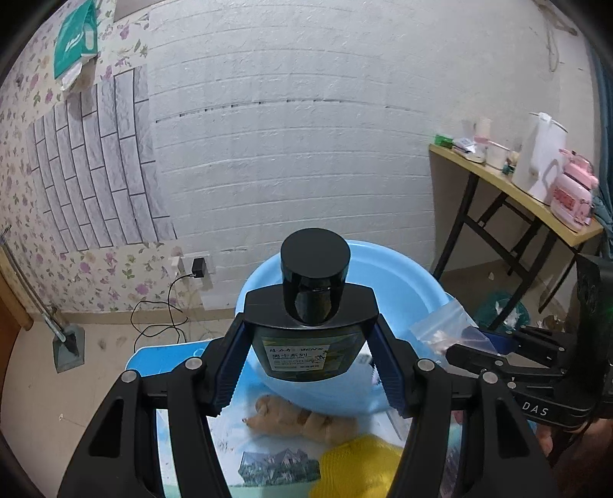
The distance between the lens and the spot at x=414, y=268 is 30.7 centimetres.
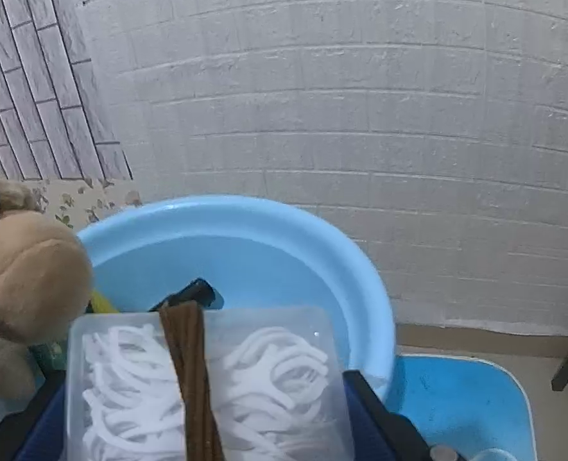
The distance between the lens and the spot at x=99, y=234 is 28.5 centimetres.
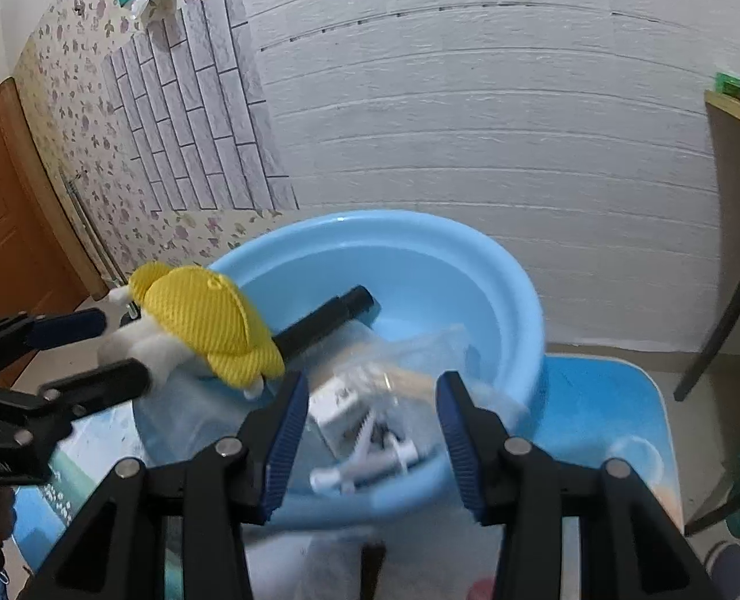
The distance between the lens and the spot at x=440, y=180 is 66.4 centimetres.
